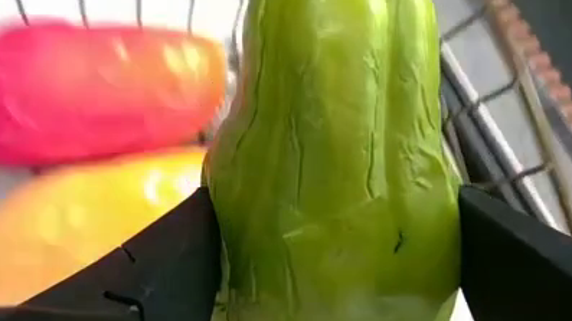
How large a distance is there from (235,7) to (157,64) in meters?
0.10

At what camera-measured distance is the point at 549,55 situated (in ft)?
5.11

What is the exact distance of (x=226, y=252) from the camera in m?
0.10

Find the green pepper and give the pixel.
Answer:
(334, 150)

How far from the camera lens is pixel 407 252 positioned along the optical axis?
0.09 meters

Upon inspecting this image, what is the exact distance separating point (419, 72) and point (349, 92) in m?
0.01

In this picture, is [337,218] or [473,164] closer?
[337,218]

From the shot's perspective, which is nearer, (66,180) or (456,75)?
(66,180)

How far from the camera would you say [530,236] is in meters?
0.08

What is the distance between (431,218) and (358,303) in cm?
2.1

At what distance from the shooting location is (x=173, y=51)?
200 millimetres

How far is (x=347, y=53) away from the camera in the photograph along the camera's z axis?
0.08 m

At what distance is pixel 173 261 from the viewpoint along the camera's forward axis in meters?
0.07

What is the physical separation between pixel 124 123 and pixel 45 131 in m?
0.03

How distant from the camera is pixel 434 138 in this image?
8.8 cm

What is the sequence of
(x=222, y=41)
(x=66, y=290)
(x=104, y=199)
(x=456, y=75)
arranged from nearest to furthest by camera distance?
(x=66, y=290)
(x=104, y=199)
(x=222, y=41)
(x=456, y=75)

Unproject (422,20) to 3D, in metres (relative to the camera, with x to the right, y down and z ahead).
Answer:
(0.026, -0.026, 0.085)

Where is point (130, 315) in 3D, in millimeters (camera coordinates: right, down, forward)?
(-20, 20, 62)
